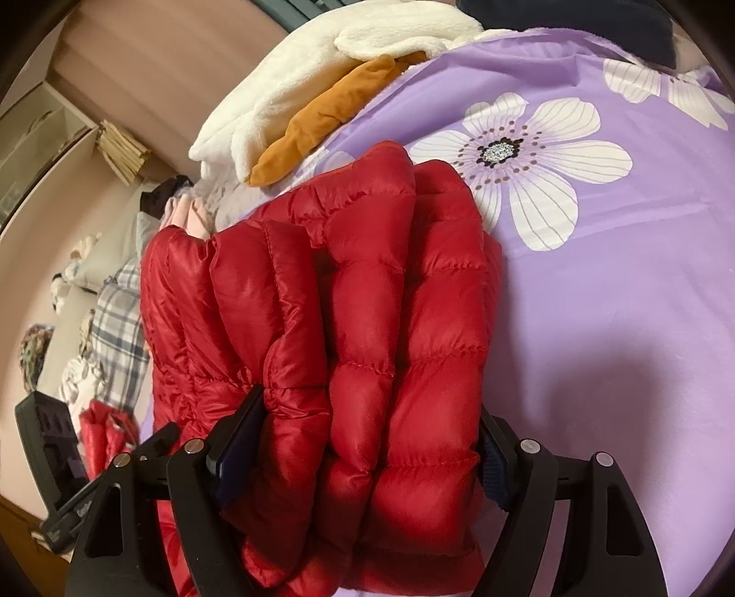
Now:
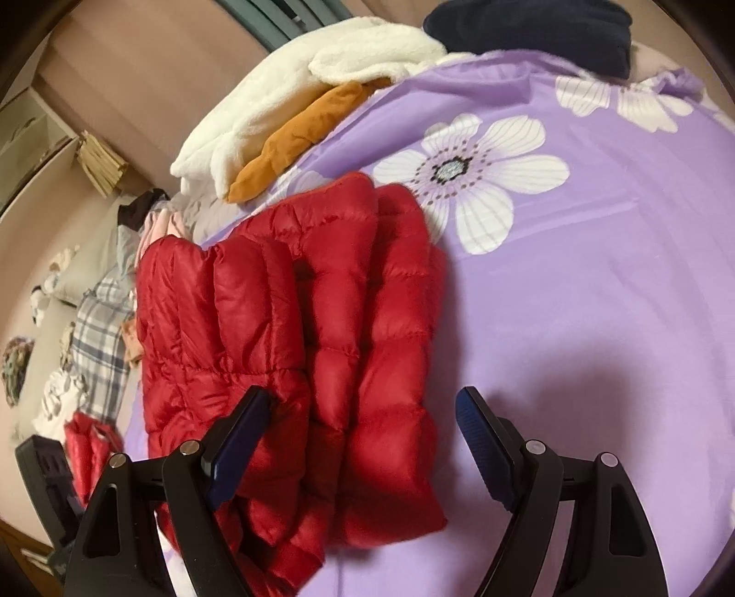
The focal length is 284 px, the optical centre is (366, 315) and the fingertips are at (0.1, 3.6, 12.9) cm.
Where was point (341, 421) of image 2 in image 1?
[366, 461]
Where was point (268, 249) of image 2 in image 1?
[275, 238]
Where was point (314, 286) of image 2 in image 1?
[337, 280]
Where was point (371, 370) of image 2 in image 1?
[409, 398]
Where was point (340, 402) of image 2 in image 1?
[366, 436]
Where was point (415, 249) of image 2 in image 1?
[467, 234]
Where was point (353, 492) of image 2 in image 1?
[376, 544]
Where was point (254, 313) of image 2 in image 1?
[260, 317]
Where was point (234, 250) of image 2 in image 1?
[234, 243]
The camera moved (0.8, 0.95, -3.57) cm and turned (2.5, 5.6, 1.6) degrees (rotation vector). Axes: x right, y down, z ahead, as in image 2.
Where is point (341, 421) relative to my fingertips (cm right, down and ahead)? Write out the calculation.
Match in image 1: (366, 461)
Lens distortion: too large to triangulate
Depth by eye ~ 11.8 cm
Right of the camera ~ -1.1 cm
Down from the camera ~ 4.6 cm
From the fingertips = (right, down, depth) - fingertips = (-1.1, 4.6, 11.8) - (0.1, 3.6, 12.9) = (-1.2, 1.0, -1.1) cm
Between the fingers? yes
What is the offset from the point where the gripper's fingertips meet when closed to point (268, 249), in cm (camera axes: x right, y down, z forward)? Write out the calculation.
Match in image 1: (275, 238)
Lens distortion: too large to triangulate
Depth by eye ~ 13.2 cm
Right of the camera ~ -4.9 cm
Down from the camera ~ -3.3 cm
From the fingertips = (right, down, depth) - fingertips = (-4.9, -3.3, 13.2) - (0.1, 3.6, 12.9) = (-5.0, -6.9, 0.3) cm
Between the fingers? no
